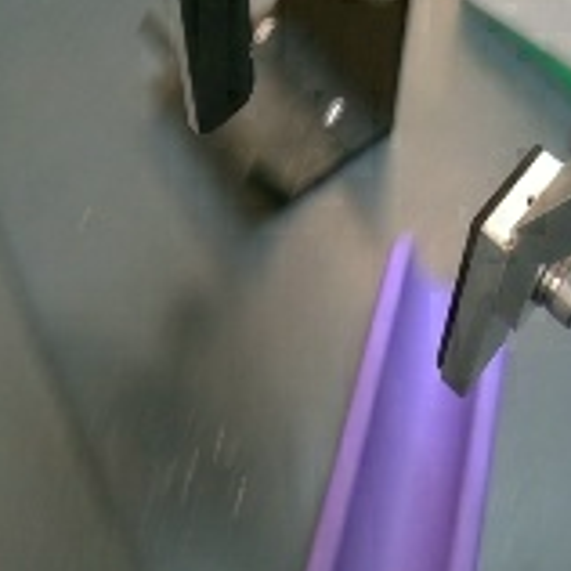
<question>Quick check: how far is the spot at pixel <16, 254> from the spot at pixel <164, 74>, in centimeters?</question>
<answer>13.3</answer>
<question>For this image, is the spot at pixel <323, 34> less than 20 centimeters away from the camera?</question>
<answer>Nope.</answer>
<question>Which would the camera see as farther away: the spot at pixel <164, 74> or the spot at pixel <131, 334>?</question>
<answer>spot at pixel <164, 74></answer>
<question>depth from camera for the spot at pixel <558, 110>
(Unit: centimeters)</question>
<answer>35.9</answer>
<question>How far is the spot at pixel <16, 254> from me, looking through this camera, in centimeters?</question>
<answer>31.2</answer>
